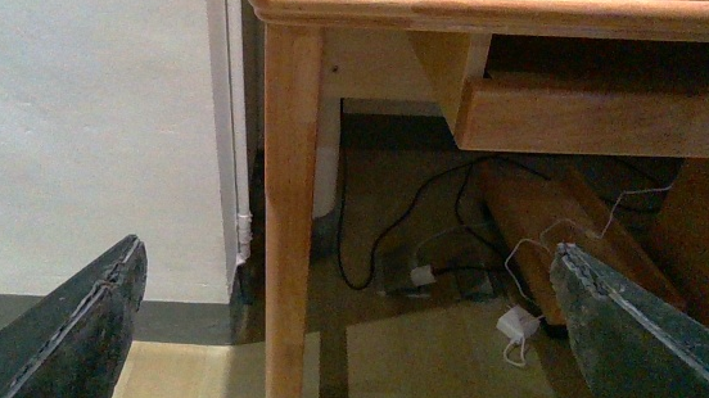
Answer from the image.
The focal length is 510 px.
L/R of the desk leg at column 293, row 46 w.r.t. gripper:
left
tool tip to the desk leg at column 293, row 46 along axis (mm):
245
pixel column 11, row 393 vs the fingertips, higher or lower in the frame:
lower
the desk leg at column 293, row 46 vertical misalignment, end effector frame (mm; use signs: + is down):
39
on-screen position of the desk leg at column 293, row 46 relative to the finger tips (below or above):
above
